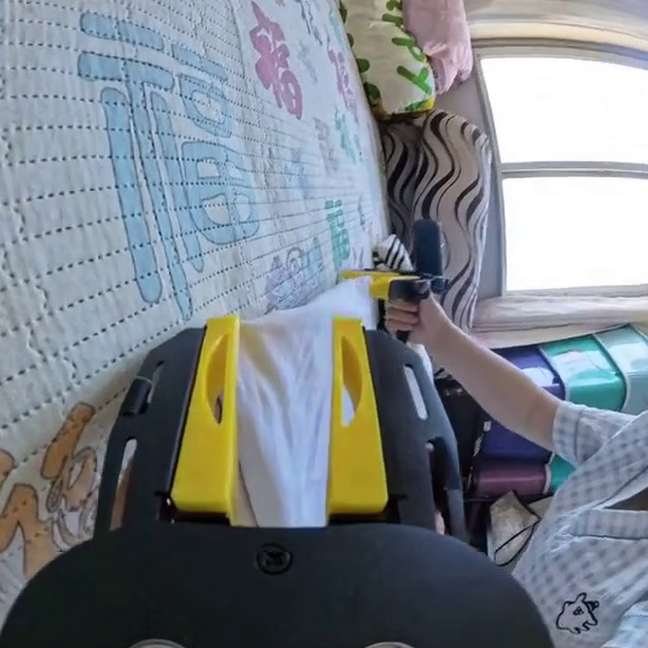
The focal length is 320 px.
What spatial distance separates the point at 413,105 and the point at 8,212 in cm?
120.3

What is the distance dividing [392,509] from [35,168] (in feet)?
0.492

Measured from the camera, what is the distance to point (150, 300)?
0.128m

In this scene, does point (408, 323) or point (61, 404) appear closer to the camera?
point (61, 404)

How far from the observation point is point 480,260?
3.770ft

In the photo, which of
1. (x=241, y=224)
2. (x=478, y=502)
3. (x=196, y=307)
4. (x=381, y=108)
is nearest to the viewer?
(x=196, y=307)

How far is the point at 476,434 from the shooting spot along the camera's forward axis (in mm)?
1153

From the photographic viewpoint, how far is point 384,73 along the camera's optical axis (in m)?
0.837

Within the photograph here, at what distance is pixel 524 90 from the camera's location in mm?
1273

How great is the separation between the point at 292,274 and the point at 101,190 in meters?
0.190

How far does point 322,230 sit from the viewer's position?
360 millimetres

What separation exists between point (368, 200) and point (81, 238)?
629 millimetres

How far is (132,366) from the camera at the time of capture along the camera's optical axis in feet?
0.384

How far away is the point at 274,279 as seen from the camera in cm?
24.5

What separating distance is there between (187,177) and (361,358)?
0.133 meters

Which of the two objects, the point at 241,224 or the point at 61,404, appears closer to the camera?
the point at 61,404

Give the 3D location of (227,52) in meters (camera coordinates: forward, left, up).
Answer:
(0.179, 0.067, 0.207)

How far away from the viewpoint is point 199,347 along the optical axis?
9.9cm

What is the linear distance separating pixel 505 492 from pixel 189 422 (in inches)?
60.24

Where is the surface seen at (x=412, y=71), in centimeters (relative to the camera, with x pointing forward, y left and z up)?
(85.0, -32.8, 83.9)

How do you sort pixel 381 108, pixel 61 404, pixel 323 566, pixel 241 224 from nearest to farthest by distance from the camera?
pixel 323 566 → pixel 61 404 → pixel 241 224 → pixel 381 108

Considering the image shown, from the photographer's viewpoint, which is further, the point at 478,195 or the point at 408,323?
the point at 478,195

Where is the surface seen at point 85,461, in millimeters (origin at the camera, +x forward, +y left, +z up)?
(91, 88, -54)
